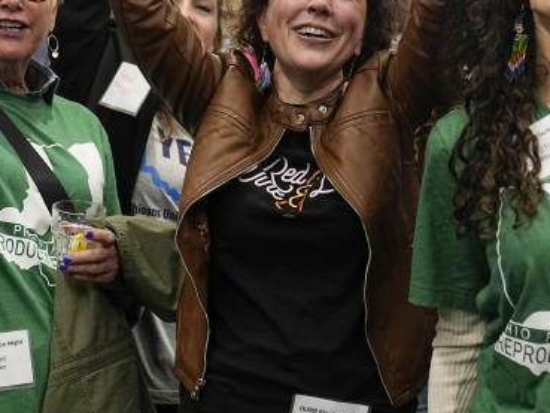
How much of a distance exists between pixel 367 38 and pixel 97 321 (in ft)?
2.25

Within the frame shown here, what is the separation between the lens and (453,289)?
1.91 metres

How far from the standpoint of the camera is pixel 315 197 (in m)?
2.01

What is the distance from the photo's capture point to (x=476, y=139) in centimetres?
186

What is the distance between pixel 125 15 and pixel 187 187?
313 millimetres

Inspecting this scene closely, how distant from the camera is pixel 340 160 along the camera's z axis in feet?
6.62

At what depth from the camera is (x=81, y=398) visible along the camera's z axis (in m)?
2.15

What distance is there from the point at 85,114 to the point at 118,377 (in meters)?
0.52

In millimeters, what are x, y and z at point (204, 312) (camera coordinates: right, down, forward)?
(-114, 172, 2045)

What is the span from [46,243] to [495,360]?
799 millimetres

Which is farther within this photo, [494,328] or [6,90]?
[6,90]

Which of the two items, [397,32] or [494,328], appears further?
[397,32]

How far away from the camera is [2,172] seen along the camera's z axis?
2140 millimetres

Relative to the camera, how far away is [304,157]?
2.06 meters

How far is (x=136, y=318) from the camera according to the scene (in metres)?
2.40

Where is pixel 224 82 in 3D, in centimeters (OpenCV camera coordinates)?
(-9, -21, 217)

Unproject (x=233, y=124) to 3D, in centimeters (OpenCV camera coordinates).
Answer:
(-7, -14, 210)

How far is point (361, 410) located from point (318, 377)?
82 millimetres

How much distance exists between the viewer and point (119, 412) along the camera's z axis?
220 centimetres

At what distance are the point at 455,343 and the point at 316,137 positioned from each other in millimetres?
393
